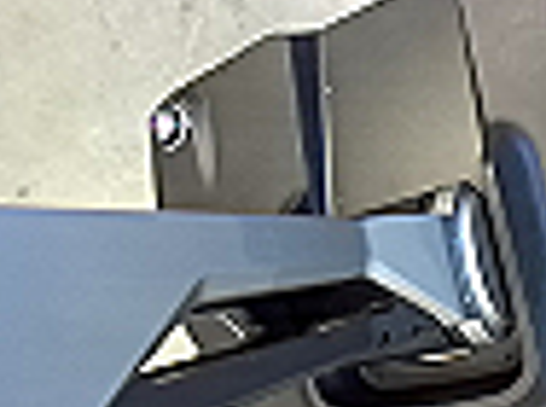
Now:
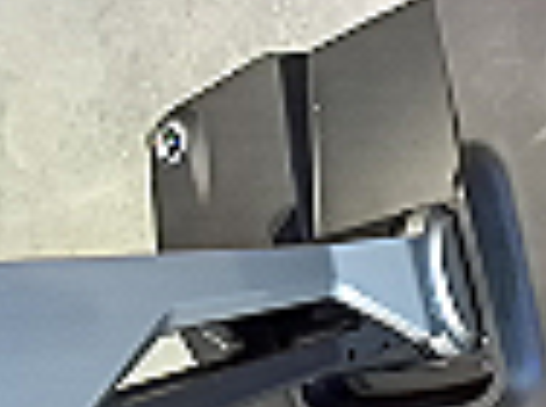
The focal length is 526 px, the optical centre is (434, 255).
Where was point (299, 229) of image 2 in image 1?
[311, 213]
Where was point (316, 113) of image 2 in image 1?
[328, 96]
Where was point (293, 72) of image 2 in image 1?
[302, 54]
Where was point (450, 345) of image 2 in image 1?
[480, 330]
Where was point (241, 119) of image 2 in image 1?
[248, 101]
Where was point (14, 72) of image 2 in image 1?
[6, 61]
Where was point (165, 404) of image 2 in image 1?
[195, 384]
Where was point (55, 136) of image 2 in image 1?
[49, 127]
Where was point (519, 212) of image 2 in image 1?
out of view
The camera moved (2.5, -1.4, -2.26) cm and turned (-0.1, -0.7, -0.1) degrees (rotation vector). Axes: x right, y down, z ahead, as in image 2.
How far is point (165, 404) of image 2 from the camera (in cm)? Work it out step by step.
In image 1: (195, 384)
Lens distortion: small
With the camera's turn undone = (195, 384) rotated by (0.1, 0.7, 0.1) degrees = (203, 382)
Shift in x = 203 − 165 = 38 px
Pixels from centre = 203 − 434 = -231 px
Depth = (focal length × move right − pixels from centre × move ahead) / shift = (526 × 2.5 − (-231) × (-2.26)) / 38 = (1315 − 522.06) / 38 = 792.94 / 38 = 20.9 cm
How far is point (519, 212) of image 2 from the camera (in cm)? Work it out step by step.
In image 1: out of view, so can't triangulate
Depth ≈ 42.8 cm
